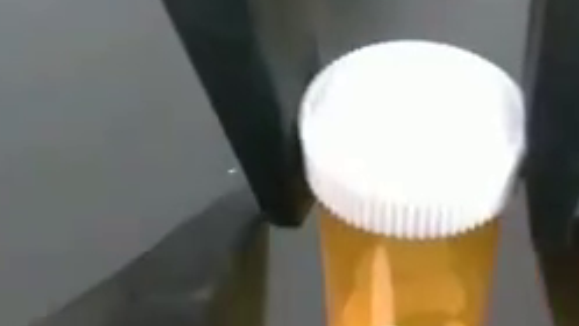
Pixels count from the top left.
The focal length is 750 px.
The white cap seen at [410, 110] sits 8.5 centimeters from the camera.
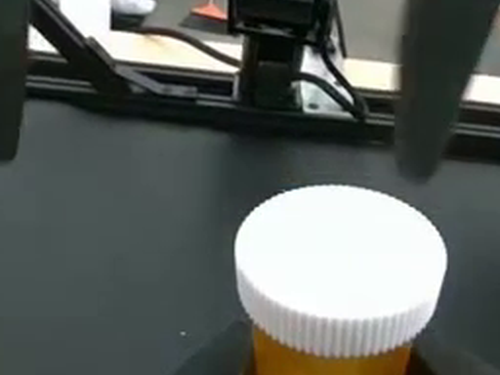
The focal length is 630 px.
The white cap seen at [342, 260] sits 8.0 centimeters from the camera.
